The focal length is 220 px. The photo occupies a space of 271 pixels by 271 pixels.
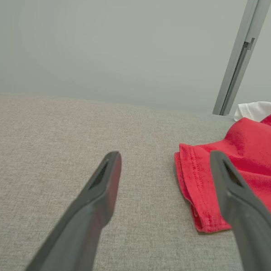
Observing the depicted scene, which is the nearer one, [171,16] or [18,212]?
[18,212]

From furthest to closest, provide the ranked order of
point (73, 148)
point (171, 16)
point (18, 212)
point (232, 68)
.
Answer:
point (232, 68)
point (171, 16)
point (73, 148)
point (18, 212)

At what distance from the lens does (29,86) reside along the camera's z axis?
748mm

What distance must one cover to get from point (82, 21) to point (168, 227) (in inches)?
24.17

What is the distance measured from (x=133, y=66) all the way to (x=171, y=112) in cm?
30.5

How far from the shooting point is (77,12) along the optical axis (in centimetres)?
63.0

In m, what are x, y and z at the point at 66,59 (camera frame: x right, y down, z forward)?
(-0.196, -0.223, 0.698)

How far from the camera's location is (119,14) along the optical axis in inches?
24.60

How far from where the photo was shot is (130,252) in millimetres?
185

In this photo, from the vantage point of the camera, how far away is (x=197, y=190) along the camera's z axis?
222mm

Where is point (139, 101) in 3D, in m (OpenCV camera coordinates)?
(0.014, -0.112, 0.754)

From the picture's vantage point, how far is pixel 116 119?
0.38 meters

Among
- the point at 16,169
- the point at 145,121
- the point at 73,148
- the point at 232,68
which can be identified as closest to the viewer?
the point at 16,169

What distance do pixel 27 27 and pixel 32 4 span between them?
0.06 m

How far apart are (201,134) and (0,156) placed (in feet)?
0.90

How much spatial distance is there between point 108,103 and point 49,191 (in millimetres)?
255

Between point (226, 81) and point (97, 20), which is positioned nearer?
point (97, 20)

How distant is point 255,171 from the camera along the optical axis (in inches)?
10.11

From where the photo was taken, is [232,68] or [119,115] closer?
[119,115]

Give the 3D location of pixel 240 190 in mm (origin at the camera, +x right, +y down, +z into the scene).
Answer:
(36, 19, 73)

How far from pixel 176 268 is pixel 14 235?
13.5 centimetres

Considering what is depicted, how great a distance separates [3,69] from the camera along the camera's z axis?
726 millimetres

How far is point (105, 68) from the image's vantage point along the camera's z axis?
70.4cm
